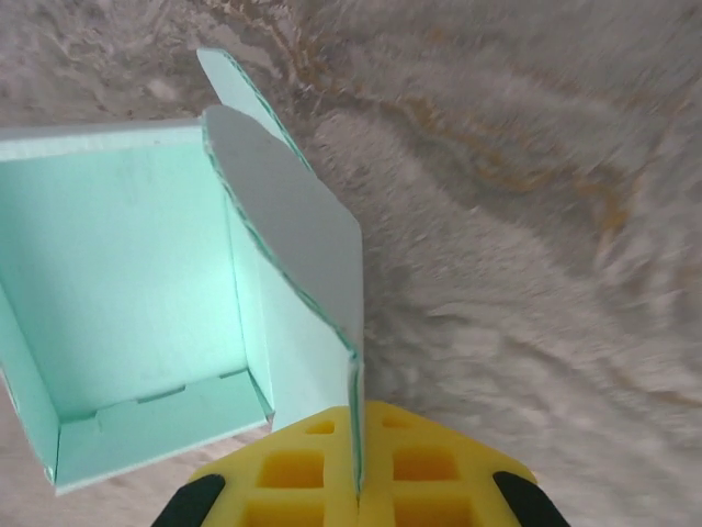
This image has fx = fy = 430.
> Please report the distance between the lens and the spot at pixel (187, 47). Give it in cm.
approximately 30.0 centimeters
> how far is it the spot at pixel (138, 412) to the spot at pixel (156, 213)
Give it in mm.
approximately 107 millimeters
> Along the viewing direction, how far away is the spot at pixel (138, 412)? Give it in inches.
approximately 8.5 inches
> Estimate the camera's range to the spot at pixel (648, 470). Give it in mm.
approximately 178 millimeters
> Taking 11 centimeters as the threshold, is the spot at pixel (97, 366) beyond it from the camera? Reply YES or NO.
YES
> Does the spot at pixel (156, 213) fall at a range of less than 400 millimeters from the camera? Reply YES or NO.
YES
